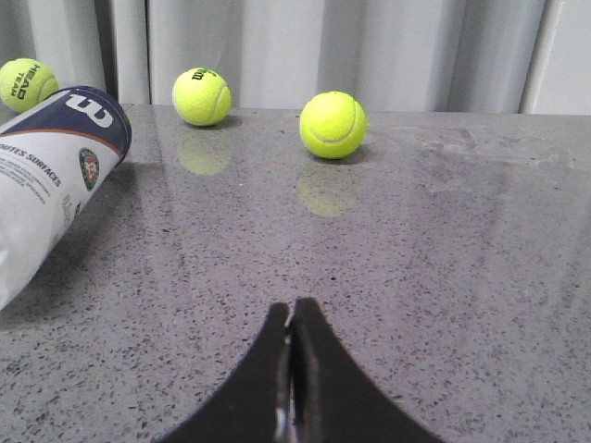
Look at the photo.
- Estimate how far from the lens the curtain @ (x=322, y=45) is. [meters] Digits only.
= 0.609
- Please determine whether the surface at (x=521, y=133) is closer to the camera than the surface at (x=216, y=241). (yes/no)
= no
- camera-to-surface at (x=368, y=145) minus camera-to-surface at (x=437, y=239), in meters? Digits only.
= 0.184
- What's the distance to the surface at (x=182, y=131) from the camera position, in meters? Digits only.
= 0.527
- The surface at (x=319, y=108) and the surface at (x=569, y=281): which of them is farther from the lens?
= surface at (x=319, y=108)
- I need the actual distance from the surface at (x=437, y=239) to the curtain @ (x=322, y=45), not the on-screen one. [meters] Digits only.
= 0.383
